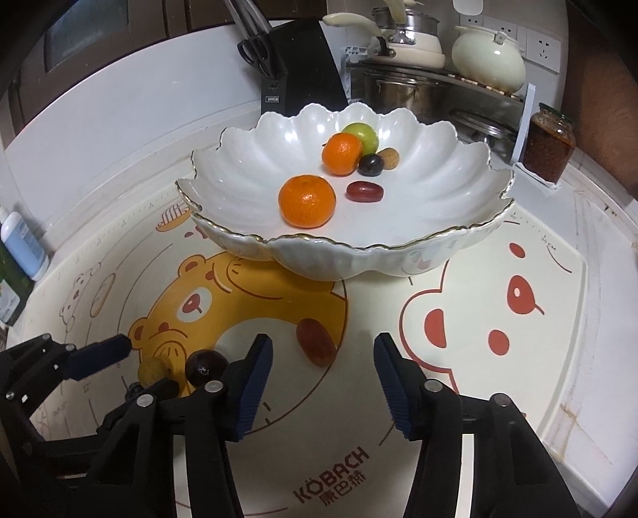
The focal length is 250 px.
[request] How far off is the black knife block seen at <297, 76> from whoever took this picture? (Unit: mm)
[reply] Approximately 312 mm.
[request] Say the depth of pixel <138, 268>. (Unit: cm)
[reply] Approximately 19.8 cm.
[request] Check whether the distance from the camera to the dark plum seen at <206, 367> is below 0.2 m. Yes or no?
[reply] Yes.
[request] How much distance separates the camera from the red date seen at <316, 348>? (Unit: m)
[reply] Approximately 0.133 m.
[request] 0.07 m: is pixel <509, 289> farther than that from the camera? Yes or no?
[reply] Yes.
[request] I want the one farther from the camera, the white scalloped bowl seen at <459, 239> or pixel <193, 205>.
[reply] Pixel <193, 205>.
